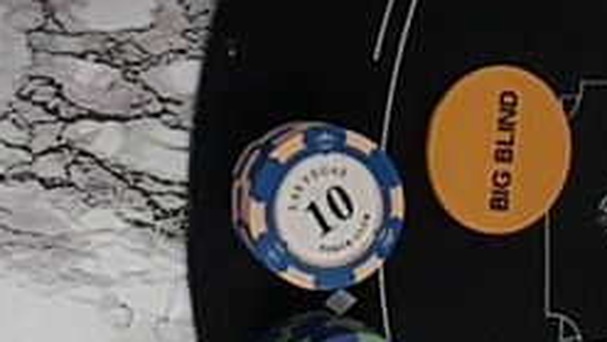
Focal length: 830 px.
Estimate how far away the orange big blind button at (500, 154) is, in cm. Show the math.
Real size ≈ 4.8 cm
Opposite edges: (500, 67), (500, 232)
Size in the image = 232 − 67 = 165 px
Depth = focal length × real size ÷ size in the image = 830 × 4.8 ÷ 165 = 24.1 cm
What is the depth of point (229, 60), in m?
0.211
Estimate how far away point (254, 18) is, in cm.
21.4
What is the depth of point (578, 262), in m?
0.253
